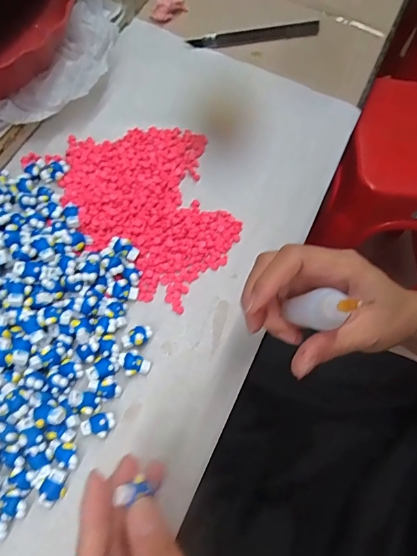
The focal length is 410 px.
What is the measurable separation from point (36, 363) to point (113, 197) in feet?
0.48

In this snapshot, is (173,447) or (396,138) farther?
(396,138)

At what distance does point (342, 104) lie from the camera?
1.372 ft

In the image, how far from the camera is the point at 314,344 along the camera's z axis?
0.715ft

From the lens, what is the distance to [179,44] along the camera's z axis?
435 mm

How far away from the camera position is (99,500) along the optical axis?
17.2 centimetres

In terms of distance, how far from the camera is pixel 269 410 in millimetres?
369

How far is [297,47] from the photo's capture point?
47.0 centimetres

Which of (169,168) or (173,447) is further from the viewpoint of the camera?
(169,168)

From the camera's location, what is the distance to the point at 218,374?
11.18 inches

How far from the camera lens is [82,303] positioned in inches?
10.82

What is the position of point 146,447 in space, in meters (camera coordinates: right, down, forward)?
(-0.041, 0.113, 0.251)

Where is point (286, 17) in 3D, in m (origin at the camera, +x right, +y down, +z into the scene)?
(0.084, -0.280, 0.497)

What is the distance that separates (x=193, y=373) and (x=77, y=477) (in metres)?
0.10

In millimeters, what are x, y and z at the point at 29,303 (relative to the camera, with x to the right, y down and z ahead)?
(-123, 20, 272)

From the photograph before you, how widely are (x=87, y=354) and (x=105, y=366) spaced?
0.01m

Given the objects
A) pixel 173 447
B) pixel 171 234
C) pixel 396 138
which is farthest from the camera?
pixel 396 138

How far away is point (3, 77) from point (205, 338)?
24.3 cm

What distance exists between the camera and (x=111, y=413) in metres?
0.25

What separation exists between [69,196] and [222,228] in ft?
0.41

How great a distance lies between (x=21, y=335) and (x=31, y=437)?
0.224 ft

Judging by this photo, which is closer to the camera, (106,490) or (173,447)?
(106,490)

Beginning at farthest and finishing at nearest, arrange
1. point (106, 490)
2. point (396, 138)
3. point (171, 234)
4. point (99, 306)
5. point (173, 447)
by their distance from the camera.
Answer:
point (396, 138), point (171, 234), point (99, 306), point (173, 447), point (106, 490)
